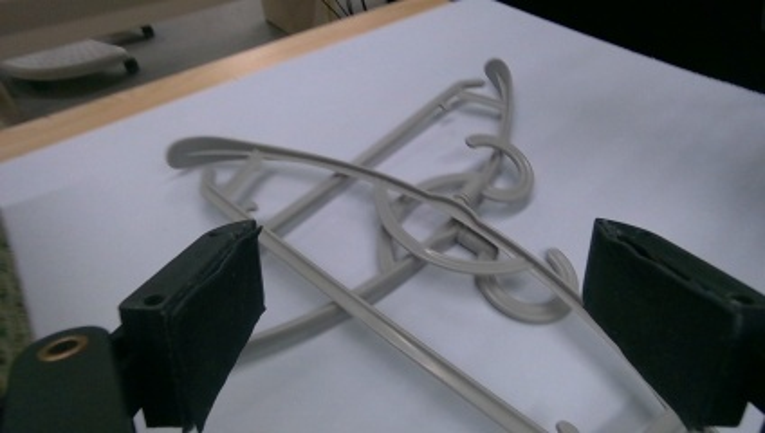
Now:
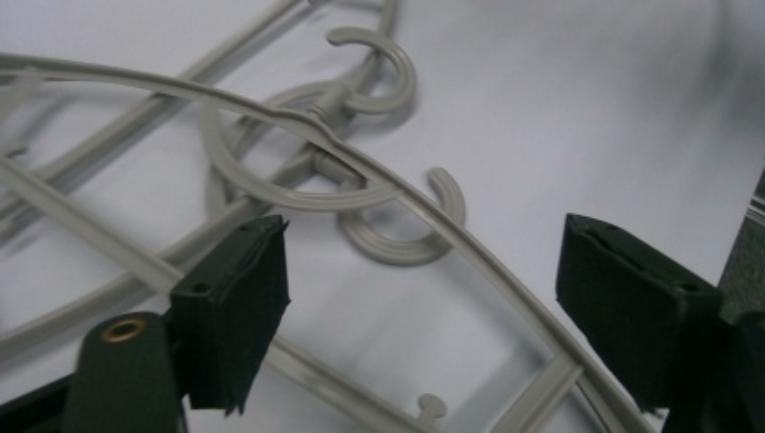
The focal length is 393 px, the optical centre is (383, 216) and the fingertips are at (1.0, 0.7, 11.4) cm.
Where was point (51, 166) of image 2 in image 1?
[273, 220]
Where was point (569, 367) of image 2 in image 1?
[678, 421]
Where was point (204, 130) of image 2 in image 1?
[377, 203]
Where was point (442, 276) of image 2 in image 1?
[564, 334]
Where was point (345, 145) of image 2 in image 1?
[483, 223]
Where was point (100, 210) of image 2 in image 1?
[305, 253]
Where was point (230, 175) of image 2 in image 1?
[398, 238]
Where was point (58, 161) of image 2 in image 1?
[277, 217]
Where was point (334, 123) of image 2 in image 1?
[473, 206]
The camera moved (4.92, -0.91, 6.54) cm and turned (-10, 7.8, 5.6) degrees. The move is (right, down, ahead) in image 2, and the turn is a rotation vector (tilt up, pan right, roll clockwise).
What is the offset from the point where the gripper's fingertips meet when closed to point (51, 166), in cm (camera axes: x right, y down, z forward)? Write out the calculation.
In image 1: (273, 220)
Lens distortion: small
Without the rotation = (273, 220) rotated by (10, -7.8, -5.6) degrees = (208, 164)
Disparity in x = 208 - 51 = 157 px
Pixels from centre = 208 - 383 = -175 px
Depth = (focal length * move right - pixels from centre * move ahead) / disparity = (393 * 4.92 - (-175) * 6.54) / 157 = (1933.56 - (-1144.5)) / 157 = 3078.06 / 157 = 19.6 cm
Right of the camera = (x - centre x) * depth / focal length = (51 - 383) * 19.6 / 393 = -16.6 cm
Down from the camera = (y - centre y) * depth / focal length = (166 - 216) * 19.6 / 393 = -2.5 cm
From the fingertips = (right, down, depth) - fingertips = (-16.6, -2.5, 19.6) - (1.0, 0.7, 11.4) = (-17.6, -3.2, 8.2) cm
If I closed now, would that point be between the fingertips? no
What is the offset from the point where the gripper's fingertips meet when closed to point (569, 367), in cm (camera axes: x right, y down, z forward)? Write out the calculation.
In image 1: (678, 421)
Lens distortion: small
Without the rotation = (678, 421) rotated by (10, -7.8, -5.6) degrees = (599, 305)
Disparity in y = 305 - 367 = -62 px
Pixels from centre = 305 - 216 = 89 px
Depth = (focal length * move down - pixels from centre * move ahead) / disparity = (393 * (-0.91) - 89 * 6.54) / (-62) = (-357.63 - 582.06) / (-62) = -939.69 / (-62) = 15.2 cm
Right of the camera = (x - centre x) * depth / focal length = (569 - 383) * 15.2 / 393 = 7.2 cm
Down from the camera = (y - centre y) * depth / focal length = (367 - 216) * 15.2 / 393 = 5.8 cm
From the fingertips = (right, down, depth) - fingertips = (7.2, 5.8, 15.2) - (1.0, 0.7, 11.4) = (6.2, 5.1, 3.8) cm
If I closed now, would that point be between the fingertips? no
